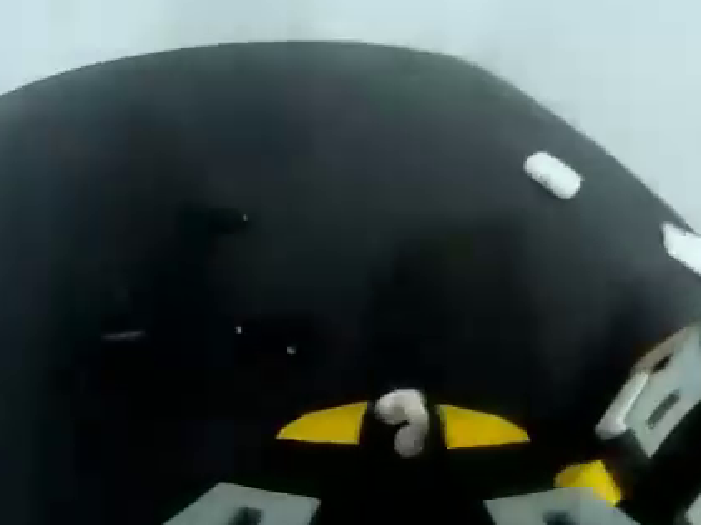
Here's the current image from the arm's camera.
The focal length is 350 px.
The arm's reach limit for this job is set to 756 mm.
Camera distance of the black table at (160, 303)? 14.3 cm
From the camera's point of view, is the spot at pixel (469, 105) more than 30 cm away? True or false? true
Compute the depth of the spot at pixel (151, 196) in camera coordinates. 18.6 cm
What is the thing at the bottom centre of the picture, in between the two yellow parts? A small, curved, whitish piece
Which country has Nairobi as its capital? Kenya
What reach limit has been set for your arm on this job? 756 mm
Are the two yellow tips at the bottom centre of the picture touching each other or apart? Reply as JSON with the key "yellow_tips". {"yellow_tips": "apart"}
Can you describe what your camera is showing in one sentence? A dark, rounded surface against a pale background, with a few small white pieces on it and yellow and grey gripper parts along the bottom edge.
